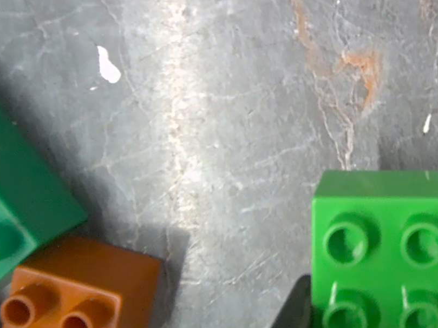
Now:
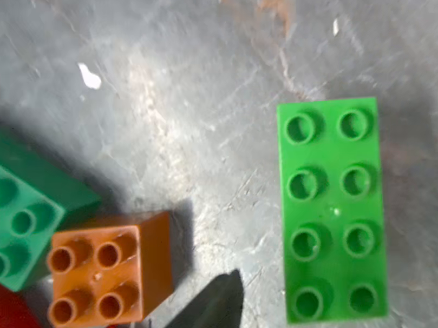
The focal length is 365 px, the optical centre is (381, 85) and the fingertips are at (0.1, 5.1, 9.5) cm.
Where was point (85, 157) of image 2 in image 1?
[80, 161]
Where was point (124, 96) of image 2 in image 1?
[144, 107]
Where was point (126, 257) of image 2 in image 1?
out of view
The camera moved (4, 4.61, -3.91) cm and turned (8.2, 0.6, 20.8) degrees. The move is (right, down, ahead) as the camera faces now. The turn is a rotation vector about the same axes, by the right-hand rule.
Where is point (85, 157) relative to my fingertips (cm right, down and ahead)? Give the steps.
In image 1: (80, 161)
Lens distortion: small
With the camera's turn undone = (80, 161) rotated by (-8.2, -0.6, -20.8) degrees = (114, 330)
Shift in y = 330 - 157 = 173 px
Pixels from centre = 330 - 85 = 245 px
Depth = (focal length * move down - pixels from centre * move ahead) / shift = (365 * 4.61 - 245 * (-3.91)) / 173 = (1682.65 - (-957.95)) / 173 = 2640.6 / 173 = 15.3 cm
Right of the camera: about -12.4 cm
Down from the camera: about 2.8 cm
Offset = (right, down, depth) - fingertips = (-12.4, 2.8, 15.3) - (0.1, 5.1, 9.5) = (-12.5, -2.3, 5.8) cm
Would closing now pinch that exact spot? no
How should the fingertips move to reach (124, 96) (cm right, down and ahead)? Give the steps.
In image 1: (144, 107)
Lens distortion: small
With the camera's turn undone = (144, 107) rotated by (-8.2, -0.6, -20.8) degrees = (164, 247)
Shift in y = 247 - 96 = 151 px
Pixels from centre = 247 - 85 = 162 px
Depth = (focal length * move down - pixels from centre * move ahead) / shift = (365 * 4.61 - 162 * (-3.91)) / 151 = (1682.65 - (-633.42)) / 151 = 2316.07 / 151 = 15.3 cm
Right of the camera = (x - centre x) * depth / focal length = (124 - 381) * 15.3 / 365 = -10.8 cm
Down from the camera = (y - centre y) * depth / focal length = (96 - 85) * 15.3 / 365 = 0.5 cm
Offset = (right, down, depth) - fingertips = (-10.8, 0.5, 15.3) - (0.1, 5.1, 9.5) = (-10.9, -4.6, 5.8) cm
Would closing now pinch that exact spot? no
